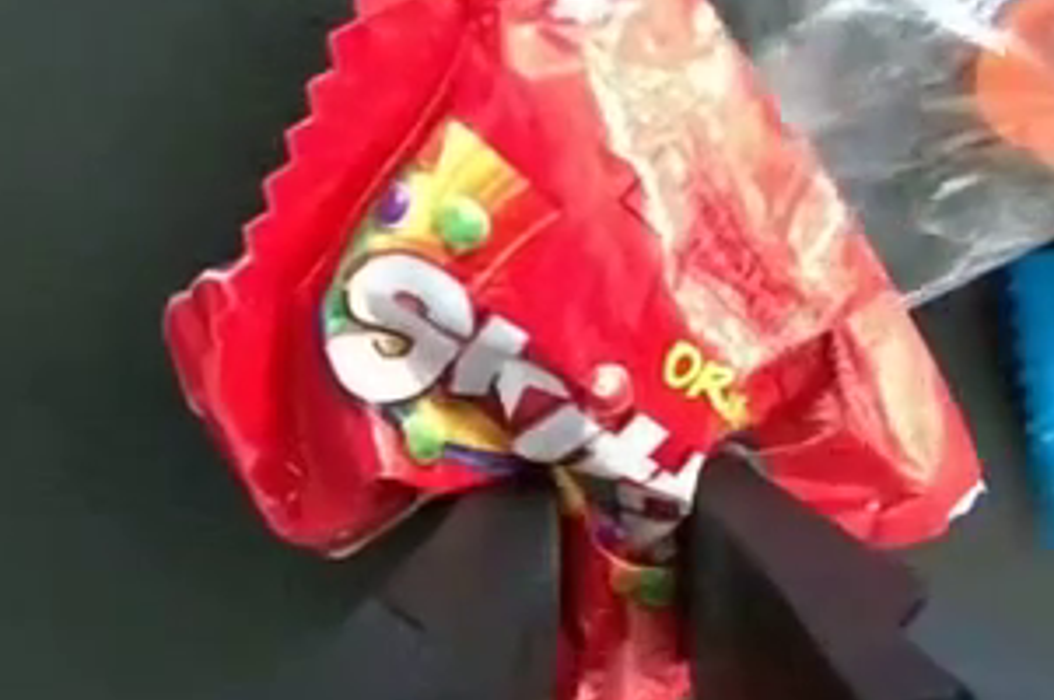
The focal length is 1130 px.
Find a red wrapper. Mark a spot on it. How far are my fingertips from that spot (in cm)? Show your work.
Where the fingertips would meet: pixel (632, 496), depth ≈ 10.9 cm
Red wrapper: pixel (558, 281), depth ≈ 8.1 cm
Ahead = object depth − fingertip depth = 8.1 − 10.9 = -2.8 cm
Right of the fingertips ≈ -0.8 cm
Down from the fingertips ≈ -2.0 cm
Total distance = √(ahead² + right² + down²) = √((-2.8)² + (-0.8)² + (-2.0)²) = 3.5 cm
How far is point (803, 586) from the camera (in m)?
0.075
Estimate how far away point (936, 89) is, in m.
0.093
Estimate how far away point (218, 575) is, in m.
0.105
